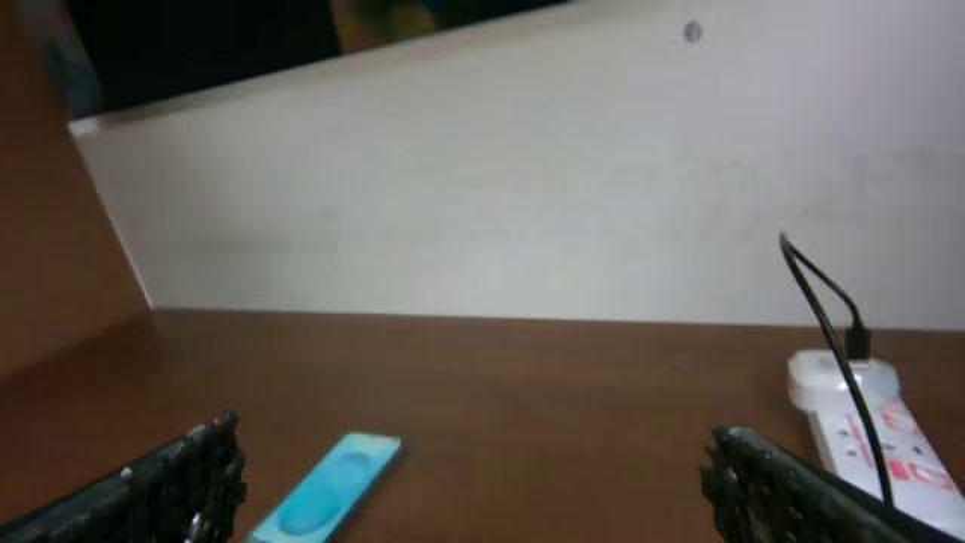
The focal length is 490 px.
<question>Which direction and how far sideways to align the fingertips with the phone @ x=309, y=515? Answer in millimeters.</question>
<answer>Left: 137 mm</answer>
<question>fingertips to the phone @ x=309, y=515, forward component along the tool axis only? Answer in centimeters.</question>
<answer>About 20.1 cm</answer>
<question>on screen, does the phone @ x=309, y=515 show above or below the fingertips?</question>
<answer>Below</answer>
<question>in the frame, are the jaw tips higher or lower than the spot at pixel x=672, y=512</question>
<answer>Higher</answer>
